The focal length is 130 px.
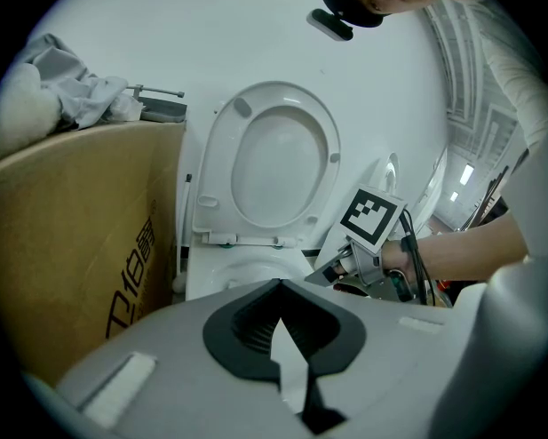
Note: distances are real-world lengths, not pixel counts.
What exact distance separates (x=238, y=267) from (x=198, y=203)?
226mm

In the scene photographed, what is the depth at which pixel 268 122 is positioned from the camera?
245mm

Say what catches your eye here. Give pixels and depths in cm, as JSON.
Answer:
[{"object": "bowl", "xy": [228, 268], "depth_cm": 36.2}]

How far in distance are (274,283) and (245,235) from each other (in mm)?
285

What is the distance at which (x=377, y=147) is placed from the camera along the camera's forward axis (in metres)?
0.659

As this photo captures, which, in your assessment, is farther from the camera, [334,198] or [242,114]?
[334,198]

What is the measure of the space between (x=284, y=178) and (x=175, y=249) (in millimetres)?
566

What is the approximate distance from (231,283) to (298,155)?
1.355ft

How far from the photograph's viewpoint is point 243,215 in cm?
32.2

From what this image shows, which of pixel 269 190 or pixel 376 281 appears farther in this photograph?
pixel 269 190

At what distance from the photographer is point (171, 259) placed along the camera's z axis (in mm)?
478

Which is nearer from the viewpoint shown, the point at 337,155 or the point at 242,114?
the point at 242,114

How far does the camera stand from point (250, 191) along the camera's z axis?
0.312 metres

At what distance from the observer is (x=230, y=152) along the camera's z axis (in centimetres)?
23.7

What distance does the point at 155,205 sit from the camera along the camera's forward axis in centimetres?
26.6

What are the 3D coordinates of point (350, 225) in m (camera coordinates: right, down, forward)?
(0.092, 0.007, 0.149)

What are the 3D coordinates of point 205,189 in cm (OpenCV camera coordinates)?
(-13.9, -6.0, 25.3)

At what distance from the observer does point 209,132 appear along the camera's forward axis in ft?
0.674
